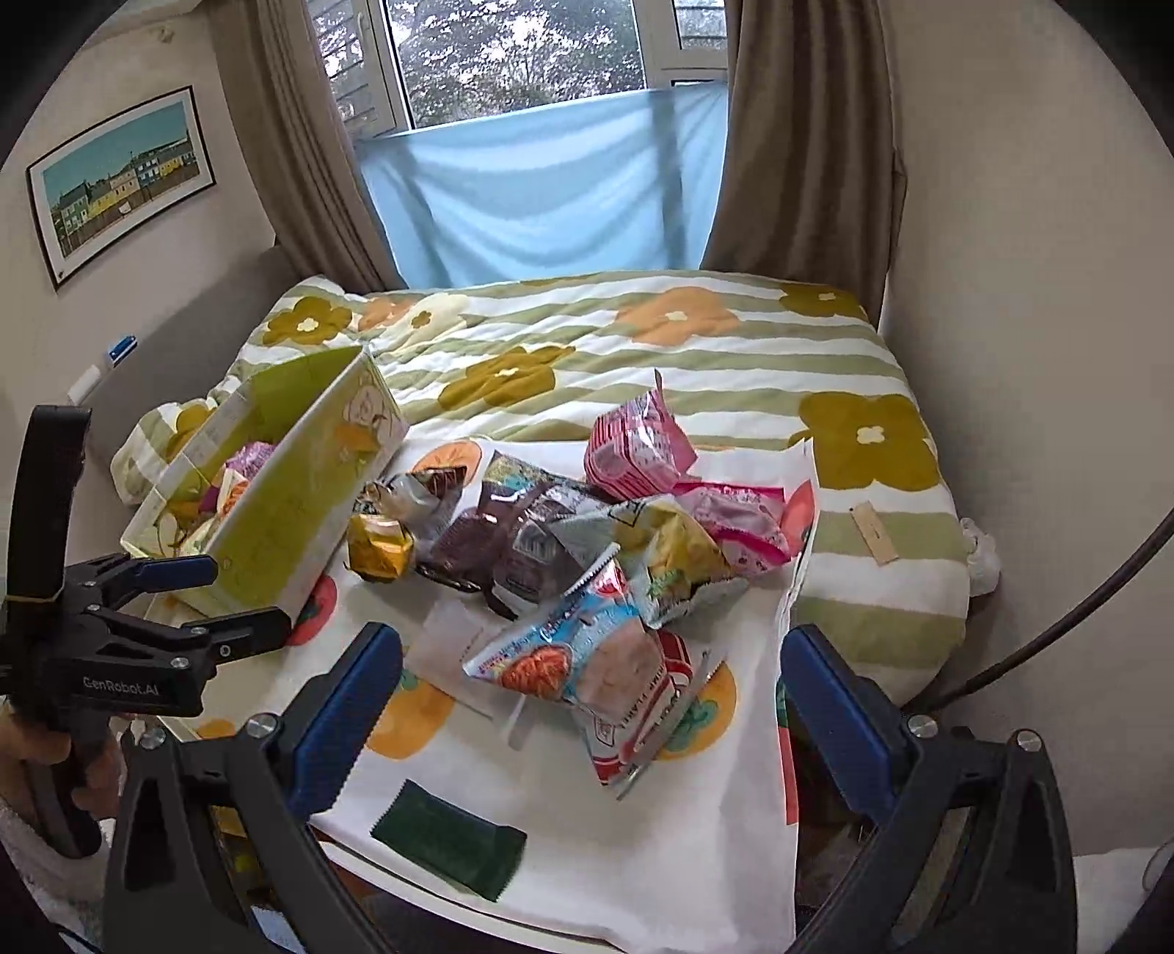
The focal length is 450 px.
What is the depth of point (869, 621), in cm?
45.7
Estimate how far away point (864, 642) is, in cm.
45.4
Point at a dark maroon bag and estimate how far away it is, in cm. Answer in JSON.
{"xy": [514, 544], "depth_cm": 29.8}
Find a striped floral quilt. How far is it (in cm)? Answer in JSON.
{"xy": [661, 346], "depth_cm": 90.8}
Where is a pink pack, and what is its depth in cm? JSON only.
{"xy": [639, 448], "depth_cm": 32.9}
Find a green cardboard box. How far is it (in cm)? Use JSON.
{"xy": [294, 507], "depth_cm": 33.5}
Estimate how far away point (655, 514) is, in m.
0.281
